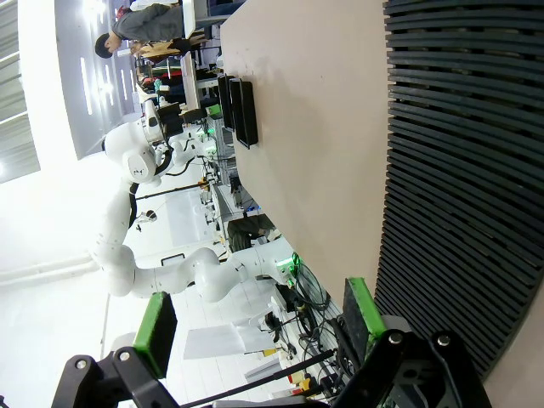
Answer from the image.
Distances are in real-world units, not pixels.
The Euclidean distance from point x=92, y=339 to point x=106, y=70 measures 17.1 feet.
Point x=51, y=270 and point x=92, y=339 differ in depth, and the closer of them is point x=92, y=339.
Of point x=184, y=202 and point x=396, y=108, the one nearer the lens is point x=396, y=108.
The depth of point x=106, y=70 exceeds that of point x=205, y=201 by 8.2 feet.
